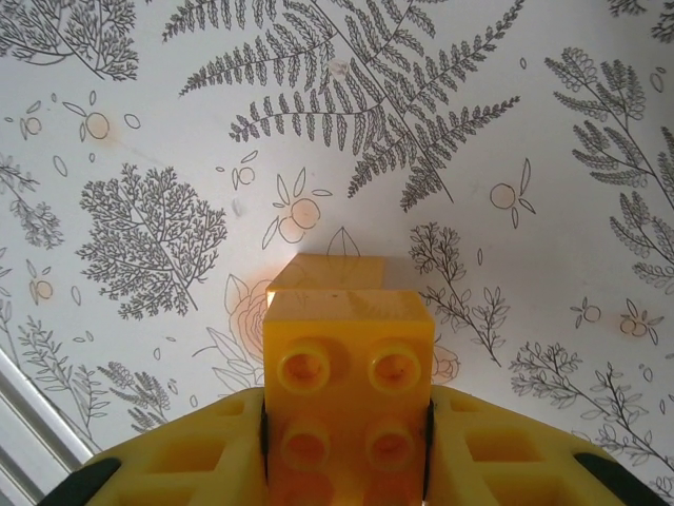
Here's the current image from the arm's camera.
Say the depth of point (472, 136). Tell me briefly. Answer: Approximately 13.2cm.
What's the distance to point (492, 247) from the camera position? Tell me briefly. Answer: I'd estimate 14.0cm.
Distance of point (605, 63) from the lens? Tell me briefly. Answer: Looks like 12.3cm.
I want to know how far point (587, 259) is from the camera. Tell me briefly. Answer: Approximately 13.7cm.
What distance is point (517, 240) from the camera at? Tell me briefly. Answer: Estimated at 13.8cm.
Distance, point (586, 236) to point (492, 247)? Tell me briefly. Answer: Best guess: 3.0cm.
